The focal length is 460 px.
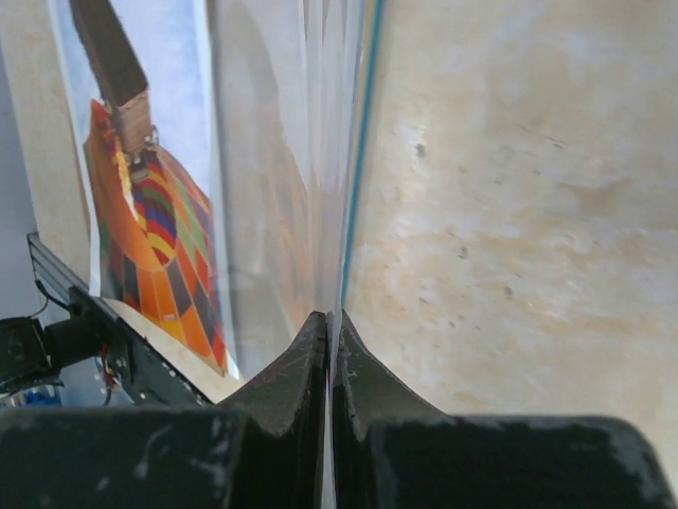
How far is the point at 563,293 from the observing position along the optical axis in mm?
204

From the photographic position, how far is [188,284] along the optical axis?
1.418 ft

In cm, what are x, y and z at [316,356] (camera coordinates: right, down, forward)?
(-0.5, 2.3, 10.4)

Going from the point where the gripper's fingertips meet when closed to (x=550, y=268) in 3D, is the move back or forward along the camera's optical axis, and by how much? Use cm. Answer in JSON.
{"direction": "forward", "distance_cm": 5.6}

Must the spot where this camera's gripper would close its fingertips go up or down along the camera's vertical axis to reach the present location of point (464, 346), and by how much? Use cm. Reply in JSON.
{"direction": "down", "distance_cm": 2.8}

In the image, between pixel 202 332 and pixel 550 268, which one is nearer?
pixel 550 268

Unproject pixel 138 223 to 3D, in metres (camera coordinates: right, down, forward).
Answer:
(-0.211, -0.033, 0.482)

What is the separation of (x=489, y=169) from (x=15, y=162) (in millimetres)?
834

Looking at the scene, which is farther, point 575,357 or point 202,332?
point 202,332

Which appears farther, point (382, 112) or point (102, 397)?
point (102, 397)

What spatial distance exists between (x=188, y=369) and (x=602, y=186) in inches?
17.48

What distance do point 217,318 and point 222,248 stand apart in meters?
0.07

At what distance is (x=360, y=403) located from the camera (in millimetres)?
78

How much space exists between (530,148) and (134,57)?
0.36 metres

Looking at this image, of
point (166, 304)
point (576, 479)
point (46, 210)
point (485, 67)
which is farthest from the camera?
point (46, 210)

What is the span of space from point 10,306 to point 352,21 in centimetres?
87.9

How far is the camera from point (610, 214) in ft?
0.60

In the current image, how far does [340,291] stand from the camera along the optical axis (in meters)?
0.30

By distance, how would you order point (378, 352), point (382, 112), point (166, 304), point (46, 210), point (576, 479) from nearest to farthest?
point (576, 479) < point (382, 112) < point (378, 352) < point (166, 304) < point (46, 210)

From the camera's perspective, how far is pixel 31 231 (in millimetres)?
818

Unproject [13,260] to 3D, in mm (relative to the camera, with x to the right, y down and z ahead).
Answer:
(-583, 11, 814)

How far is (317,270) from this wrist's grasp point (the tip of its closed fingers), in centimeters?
16.4

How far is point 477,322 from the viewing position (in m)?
0.24

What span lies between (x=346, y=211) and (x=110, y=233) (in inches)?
15.04

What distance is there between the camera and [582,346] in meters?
0.20

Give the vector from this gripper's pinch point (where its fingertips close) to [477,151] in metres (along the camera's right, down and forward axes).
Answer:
(0.068, -0.070, 0.066)

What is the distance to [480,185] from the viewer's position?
21.8cm
